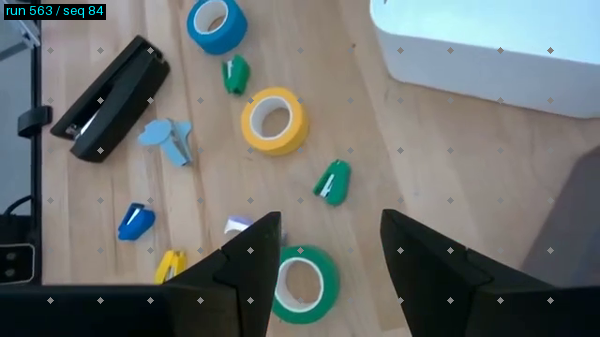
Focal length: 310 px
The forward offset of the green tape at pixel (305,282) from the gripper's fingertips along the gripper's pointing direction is 12.0 centimeters.
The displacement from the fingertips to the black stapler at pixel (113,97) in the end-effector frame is 22.0 centimeters left, 1.4 centimeters up and 24.6 centimeters forward.
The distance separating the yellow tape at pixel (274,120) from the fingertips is 21.3 centimeters.
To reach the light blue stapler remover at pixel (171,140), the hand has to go left.
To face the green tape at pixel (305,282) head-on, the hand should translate 0.8 centimeters left and 13.0 centimeters down.
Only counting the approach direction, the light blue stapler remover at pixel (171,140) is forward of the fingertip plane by 19.6 centimeters.
